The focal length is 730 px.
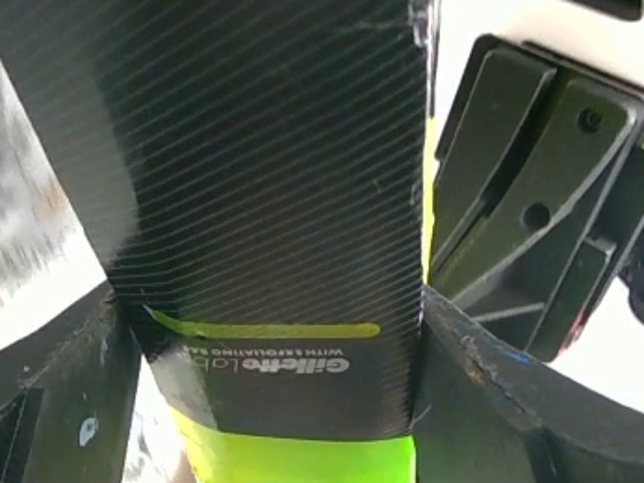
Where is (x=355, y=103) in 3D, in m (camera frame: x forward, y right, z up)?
(0.082, 0.004, 0.016)

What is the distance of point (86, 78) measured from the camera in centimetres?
8.5

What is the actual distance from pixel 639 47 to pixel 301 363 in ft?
0.525

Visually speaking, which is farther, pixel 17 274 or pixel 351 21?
pixel 17 274

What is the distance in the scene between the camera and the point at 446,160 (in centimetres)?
23.9

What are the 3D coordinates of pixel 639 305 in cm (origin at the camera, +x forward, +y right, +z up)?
(33.4, 14.1, -2.8)

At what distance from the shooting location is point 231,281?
0.364 ft

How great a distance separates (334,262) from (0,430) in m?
0.050

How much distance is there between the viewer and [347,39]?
76 millimetres

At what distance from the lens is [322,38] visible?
7.6 centimetres

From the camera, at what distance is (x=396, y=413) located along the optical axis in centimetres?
8.1

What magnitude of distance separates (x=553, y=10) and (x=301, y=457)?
164 mm

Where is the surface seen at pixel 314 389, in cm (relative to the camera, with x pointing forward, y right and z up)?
(13.1, -0.2, -2.6)

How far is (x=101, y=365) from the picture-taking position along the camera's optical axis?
94 millimetres

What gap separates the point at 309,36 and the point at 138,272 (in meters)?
0.053

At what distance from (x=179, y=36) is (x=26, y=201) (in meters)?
0.176

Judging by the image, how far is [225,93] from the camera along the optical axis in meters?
0.083

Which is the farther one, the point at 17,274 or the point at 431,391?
the point at 17,274

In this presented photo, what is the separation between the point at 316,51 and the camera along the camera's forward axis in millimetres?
77

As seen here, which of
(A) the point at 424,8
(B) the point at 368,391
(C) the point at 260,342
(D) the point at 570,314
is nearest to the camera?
(A) the point at 424,8

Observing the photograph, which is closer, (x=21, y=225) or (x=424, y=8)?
(x=424, y=8)

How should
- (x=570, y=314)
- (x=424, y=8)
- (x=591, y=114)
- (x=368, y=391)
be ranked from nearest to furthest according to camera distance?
(x=424, y=8) → (x=368, y=391) → (x=591, y=114) → (x=570, y=314)

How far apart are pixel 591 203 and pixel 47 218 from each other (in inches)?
7.04
